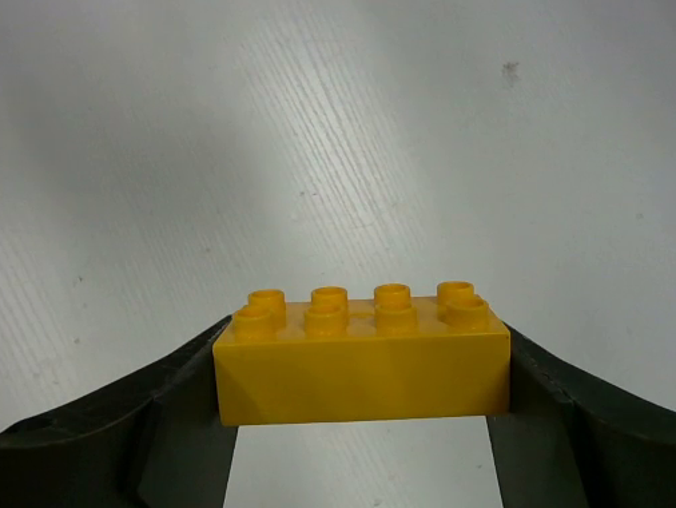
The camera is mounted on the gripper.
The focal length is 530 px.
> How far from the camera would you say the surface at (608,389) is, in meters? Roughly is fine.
~0.09 m
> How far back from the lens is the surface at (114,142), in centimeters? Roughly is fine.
~32 cm
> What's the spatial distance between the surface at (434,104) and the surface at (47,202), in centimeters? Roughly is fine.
~25 cm
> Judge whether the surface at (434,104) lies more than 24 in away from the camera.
no
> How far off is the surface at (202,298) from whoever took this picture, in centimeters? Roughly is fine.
~32 cm
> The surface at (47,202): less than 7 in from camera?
no
